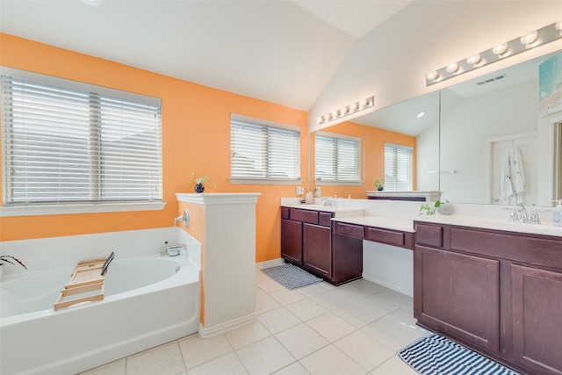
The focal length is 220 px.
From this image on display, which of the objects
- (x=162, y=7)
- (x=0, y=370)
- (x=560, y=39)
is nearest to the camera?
(x=0, y=370)

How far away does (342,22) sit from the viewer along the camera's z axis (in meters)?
2.65

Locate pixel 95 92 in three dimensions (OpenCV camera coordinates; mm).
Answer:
(-1975, -1008, 2330)

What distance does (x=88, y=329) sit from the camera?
4.94 ft

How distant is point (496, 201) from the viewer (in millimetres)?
1860

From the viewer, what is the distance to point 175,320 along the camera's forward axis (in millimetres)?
1804

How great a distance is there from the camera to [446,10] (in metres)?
2.11

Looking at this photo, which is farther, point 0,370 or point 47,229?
point 47,229

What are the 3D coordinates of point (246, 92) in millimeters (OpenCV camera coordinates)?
(-512, -1400, 3234)

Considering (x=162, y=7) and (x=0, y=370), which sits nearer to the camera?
(x=0, y=370)

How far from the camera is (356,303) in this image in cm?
232

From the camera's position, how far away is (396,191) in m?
2.63

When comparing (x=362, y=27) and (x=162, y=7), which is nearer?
(x=162, y=7)

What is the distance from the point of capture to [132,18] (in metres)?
2.09

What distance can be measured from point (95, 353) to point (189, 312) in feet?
2.03

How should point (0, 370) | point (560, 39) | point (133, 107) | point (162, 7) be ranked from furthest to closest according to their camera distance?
1. point (133, 107)
2. point (162, 7)
3. point (560, 39)
4. point (0, 370)

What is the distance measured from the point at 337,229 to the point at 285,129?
1902 mm

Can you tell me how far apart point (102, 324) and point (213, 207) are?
1.10 metres

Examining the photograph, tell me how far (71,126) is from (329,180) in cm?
329

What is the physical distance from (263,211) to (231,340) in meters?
1.89

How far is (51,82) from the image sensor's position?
7.03 ft

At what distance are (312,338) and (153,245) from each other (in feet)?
6.63

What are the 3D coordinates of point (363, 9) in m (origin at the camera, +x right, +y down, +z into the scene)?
(0.94, -2.02, 2.48)
